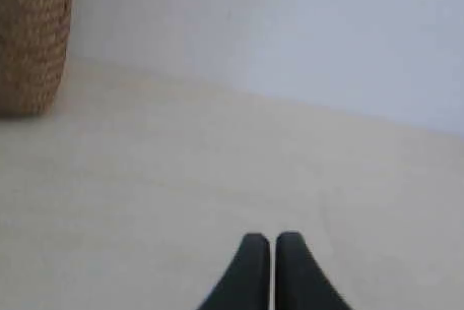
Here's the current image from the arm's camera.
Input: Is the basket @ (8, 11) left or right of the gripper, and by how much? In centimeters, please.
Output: 23.7 cm to the left
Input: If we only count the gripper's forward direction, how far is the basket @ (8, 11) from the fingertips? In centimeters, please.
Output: 36.0 cm
